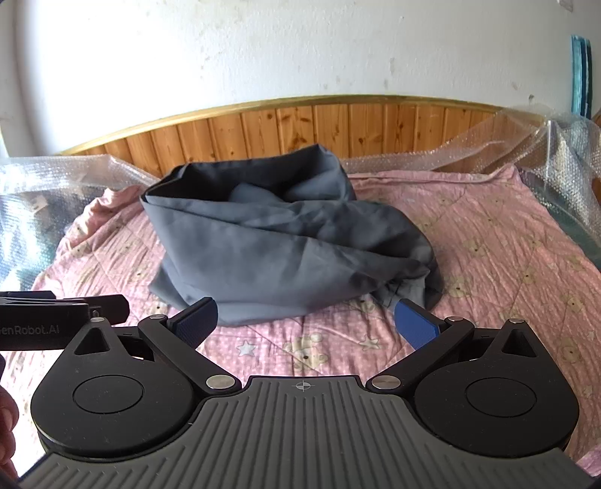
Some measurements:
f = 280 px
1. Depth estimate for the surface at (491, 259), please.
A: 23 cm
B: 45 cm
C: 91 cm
B
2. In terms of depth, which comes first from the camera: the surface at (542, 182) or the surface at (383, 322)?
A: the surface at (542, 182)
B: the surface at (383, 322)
B
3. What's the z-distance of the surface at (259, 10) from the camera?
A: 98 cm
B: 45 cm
B
